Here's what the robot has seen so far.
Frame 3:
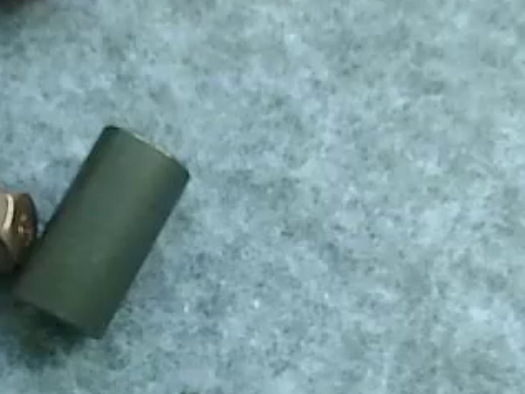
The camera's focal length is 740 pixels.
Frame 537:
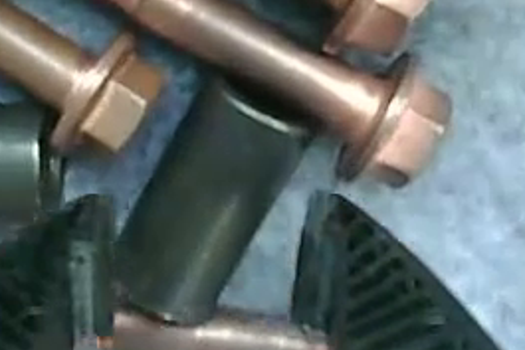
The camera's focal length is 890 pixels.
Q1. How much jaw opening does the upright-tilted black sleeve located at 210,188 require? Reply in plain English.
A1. Around 1.7 centimetres across.

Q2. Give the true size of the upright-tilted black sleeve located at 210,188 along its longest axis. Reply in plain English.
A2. Roughly 3.6 centimetres.

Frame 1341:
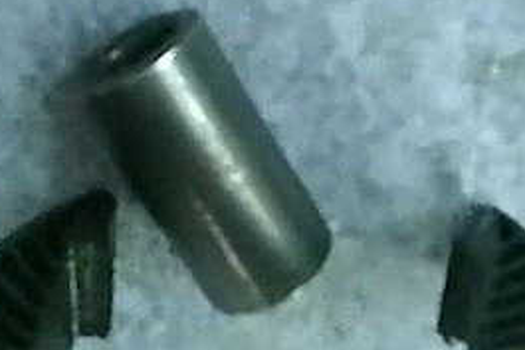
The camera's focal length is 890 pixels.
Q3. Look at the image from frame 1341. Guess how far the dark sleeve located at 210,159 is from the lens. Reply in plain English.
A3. Its depth is about 9.9 centimetres.

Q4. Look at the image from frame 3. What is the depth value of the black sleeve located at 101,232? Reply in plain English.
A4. It's about 12.4 centimetres away.

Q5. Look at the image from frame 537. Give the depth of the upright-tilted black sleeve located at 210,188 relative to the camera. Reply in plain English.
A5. Depth: 12.4 centimetres.

